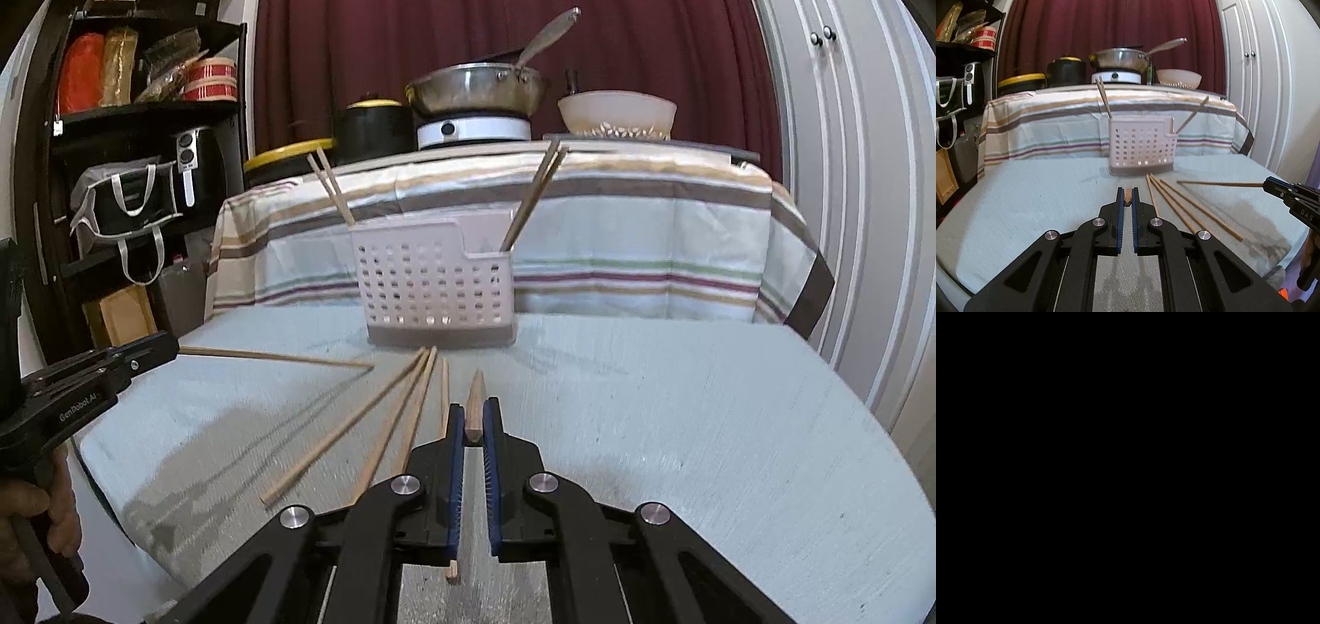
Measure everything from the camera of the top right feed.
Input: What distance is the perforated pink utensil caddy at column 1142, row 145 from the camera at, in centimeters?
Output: around 38.4 cm
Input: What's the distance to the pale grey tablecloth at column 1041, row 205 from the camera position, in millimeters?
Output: around 266 mm
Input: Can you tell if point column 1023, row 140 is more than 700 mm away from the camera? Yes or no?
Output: no
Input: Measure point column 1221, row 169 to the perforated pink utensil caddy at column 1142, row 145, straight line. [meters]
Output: around 0.281 m
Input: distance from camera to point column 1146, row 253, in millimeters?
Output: around 64 mm
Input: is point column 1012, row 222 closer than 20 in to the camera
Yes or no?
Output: yes
